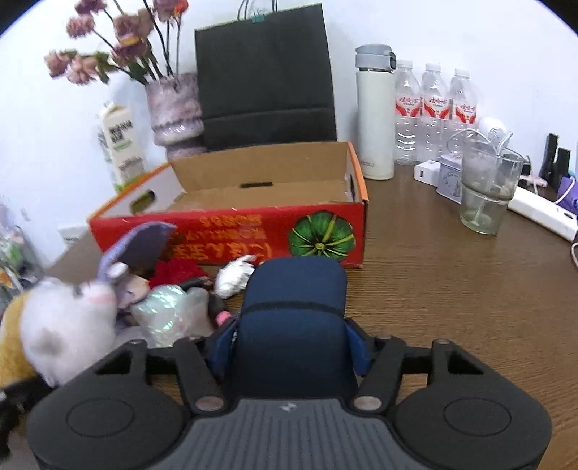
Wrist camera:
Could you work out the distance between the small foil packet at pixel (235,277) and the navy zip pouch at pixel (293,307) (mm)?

130 mm.

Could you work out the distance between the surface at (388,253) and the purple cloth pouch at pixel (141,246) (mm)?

243 mm.

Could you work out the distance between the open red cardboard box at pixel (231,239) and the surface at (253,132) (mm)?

304 mm.

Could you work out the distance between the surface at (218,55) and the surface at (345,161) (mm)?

312 mm.

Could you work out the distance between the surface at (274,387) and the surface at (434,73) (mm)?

589 mm.

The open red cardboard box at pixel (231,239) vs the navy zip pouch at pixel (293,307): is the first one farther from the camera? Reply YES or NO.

YES.

